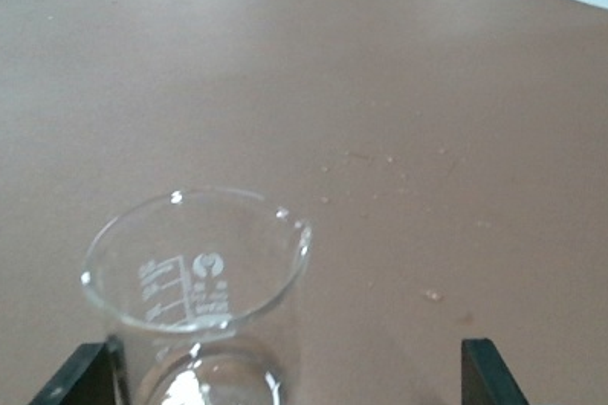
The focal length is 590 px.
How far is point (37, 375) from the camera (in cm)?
17.0
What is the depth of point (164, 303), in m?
0.172
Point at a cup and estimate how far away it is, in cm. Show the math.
Location: (191, 275)
Endpoints: (108, 335), (298, 348)
Apparent size = sqrt((298 - 108)**2 + (348 - 335)**2) = 190 px
Physical size ~ 5.6 cm
Depth = focal length * physical size / apparent size = 590 * 5.6 / 190 = 17.4 cm
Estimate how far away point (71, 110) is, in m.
0.317
